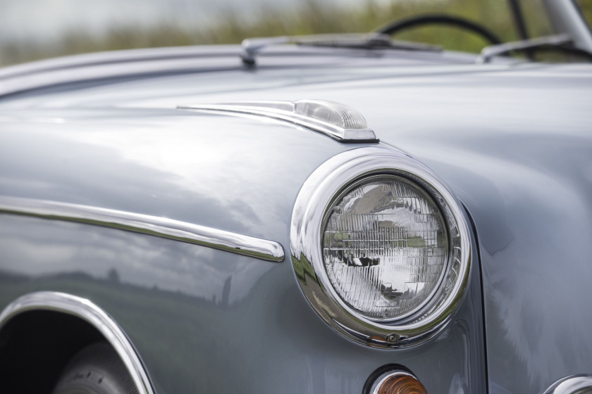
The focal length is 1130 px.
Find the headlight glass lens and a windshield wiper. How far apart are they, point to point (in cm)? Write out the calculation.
Headlight glass lens: at (385, 246), depth ≈ 129.6 cm
Windshield wiper: at (330, 41), depth ≈ 242.1 cm
Offset across the image ≈ 39.2 cm
Depth offset = 242.1 - 129.6 = 112.5 cm
Straight-line distance = √(offset across the image² + depth offset²) = √(39.2² + 112.5²) = 119.1 cm
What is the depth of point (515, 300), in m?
1.35
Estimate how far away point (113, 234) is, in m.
1.46
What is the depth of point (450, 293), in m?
1.31
